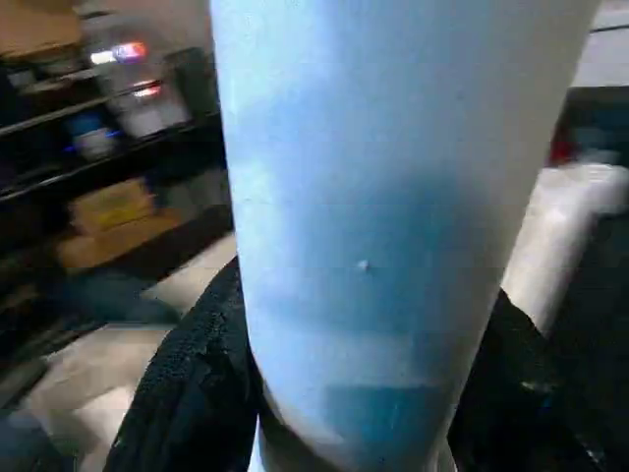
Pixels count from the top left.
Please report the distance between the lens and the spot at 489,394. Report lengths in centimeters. 6.8 cm
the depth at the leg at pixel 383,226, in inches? 1.9 in
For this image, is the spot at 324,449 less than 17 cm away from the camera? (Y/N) Y
